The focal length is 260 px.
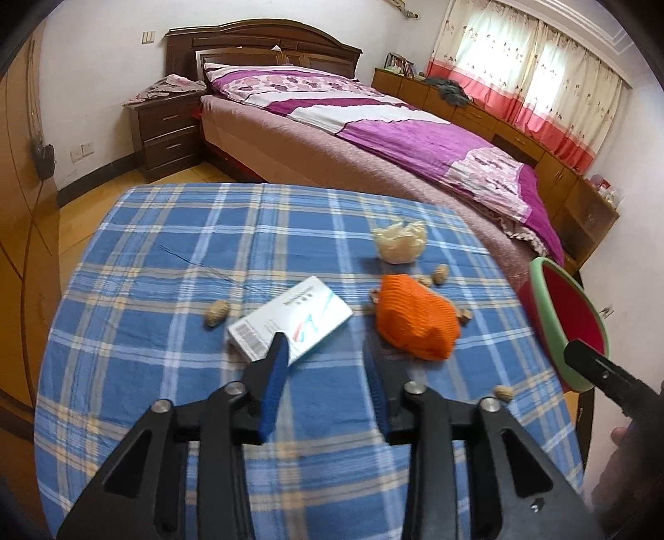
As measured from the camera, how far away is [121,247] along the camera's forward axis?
8.51 inches

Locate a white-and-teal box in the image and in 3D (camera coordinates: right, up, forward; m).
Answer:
[290, 318], at (-0.030, -0.033, 0.191)

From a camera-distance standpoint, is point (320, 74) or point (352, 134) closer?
point (352, 134)

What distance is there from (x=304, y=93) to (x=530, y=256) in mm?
1482

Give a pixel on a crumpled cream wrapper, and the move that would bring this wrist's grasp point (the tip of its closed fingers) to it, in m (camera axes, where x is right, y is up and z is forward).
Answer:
(400,242), offset (0.073, 0.068, 0.124)

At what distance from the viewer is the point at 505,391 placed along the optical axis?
0.620 feet

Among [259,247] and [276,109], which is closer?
[259,247]

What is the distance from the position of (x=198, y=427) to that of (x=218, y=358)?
0.392 feet

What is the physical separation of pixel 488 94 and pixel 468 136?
1.725 metres

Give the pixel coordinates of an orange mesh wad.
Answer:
(415, 320)

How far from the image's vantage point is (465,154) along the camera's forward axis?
982 millimetres

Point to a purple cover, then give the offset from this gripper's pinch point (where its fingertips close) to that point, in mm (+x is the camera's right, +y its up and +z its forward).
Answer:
(394, 137), offset (238, 536, 684)

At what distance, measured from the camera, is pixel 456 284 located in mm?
290

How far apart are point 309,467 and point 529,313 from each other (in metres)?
0.340

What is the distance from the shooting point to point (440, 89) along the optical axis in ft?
7.197

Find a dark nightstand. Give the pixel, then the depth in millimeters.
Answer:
[166,129], 1100 millimeters

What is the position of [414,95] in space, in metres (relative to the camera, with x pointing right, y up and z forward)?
(1.055, 2.206, 2.452)

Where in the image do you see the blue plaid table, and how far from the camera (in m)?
(166,265), 0.217 m

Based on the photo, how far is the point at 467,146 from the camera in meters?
1.178

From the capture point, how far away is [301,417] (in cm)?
15.9

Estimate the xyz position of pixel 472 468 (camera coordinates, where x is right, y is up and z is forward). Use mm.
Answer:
(44, -59, 52)

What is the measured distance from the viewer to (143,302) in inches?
7.30
